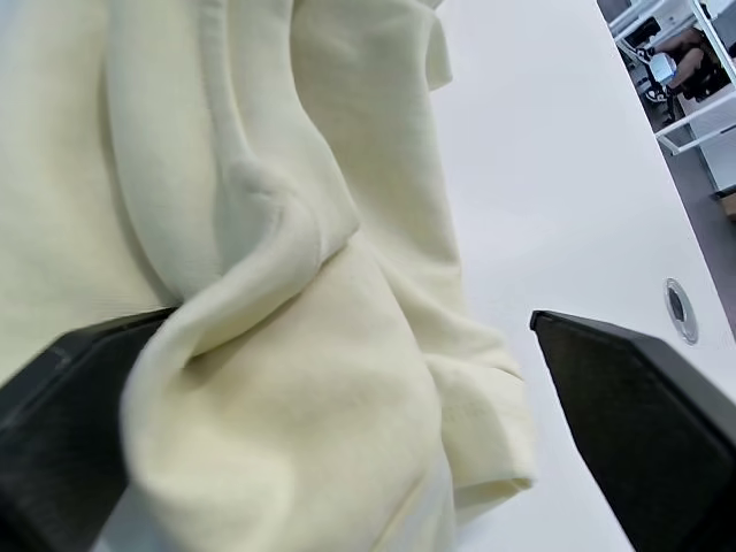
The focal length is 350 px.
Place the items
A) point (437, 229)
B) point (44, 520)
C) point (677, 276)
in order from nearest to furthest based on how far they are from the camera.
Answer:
point (44, 520), point (437, 229), point (677, 276)

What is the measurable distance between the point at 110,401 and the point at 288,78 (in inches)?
4.08

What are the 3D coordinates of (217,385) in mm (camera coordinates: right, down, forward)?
(-33, 20, 78)

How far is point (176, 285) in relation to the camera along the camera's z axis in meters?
0.087

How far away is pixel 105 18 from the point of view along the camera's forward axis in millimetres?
100

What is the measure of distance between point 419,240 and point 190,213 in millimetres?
82

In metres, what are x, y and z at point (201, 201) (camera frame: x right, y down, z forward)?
(-0.042, -0.024, 0.088)

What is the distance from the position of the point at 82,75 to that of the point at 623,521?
169mm

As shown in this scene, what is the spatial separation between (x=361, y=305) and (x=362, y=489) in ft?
0.139

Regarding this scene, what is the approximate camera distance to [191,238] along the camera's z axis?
0.286 feet

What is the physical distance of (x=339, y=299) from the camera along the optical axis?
90 mm

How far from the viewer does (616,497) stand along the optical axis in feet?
0.218

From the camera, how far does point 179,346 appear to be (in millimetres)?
75

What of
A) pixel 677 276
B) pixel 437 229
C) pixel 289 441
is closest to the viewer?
pixel 289 441

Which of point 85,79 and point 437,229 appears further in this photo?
point 437,229

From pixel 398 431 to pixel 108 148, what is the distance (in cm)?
10.0

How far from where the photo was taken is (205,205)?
3.48 inches

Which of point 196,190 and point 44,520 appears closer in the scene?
point 44,520

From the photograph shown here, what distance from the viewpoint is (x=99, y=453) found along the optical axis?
6.4 centimetres

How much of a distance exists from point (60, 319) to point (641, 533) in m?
0.126

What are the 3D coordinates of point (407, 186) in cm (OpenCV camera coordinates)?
(1.5, -4.1, 13.2)

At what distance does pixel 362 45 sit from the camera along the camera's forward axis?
0.131 meters
